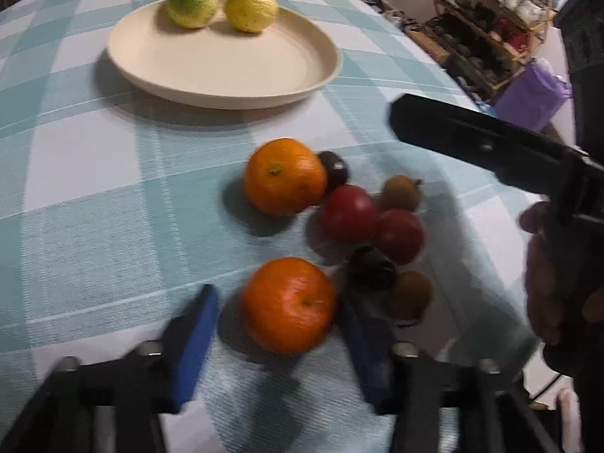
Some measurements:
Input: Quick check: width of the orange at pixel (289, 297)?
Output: around 1.6 in
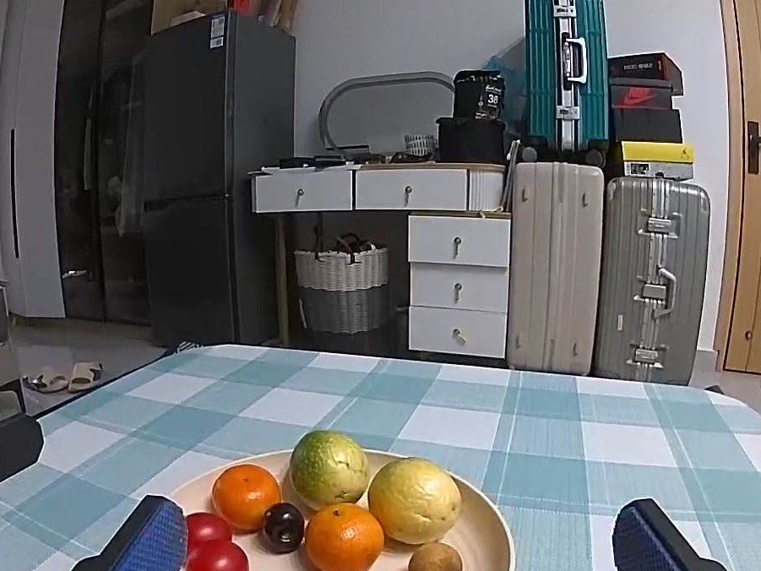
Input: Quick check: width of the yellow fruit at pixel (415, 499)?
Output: around 2.0 in
